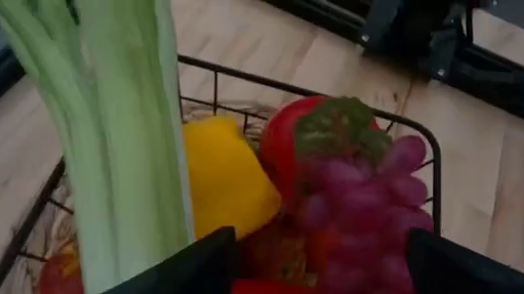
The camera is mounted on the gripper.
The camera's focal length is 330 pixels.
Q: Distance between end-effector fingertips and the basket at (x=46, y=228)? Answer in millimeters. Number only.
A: 268
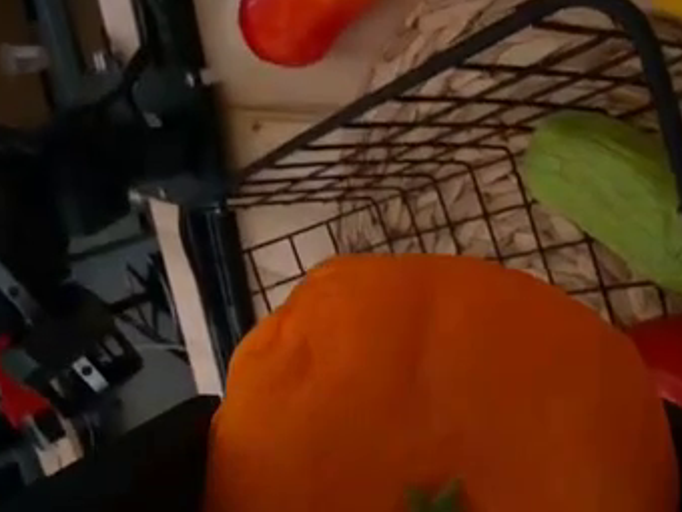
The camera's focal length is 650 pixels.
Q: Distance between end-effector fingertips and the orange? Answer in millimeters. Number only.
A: 32
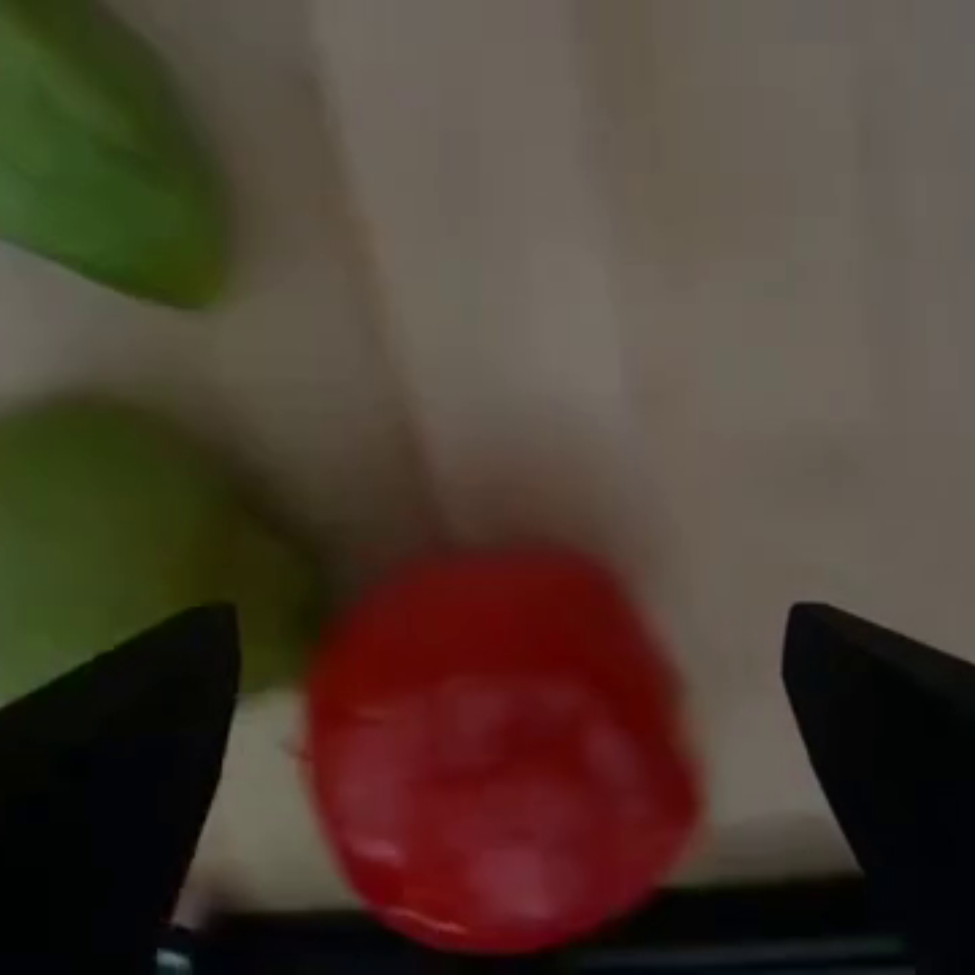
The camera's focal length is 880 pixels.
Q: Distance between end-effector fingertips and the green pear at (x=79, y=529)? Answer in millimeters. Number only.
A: 98
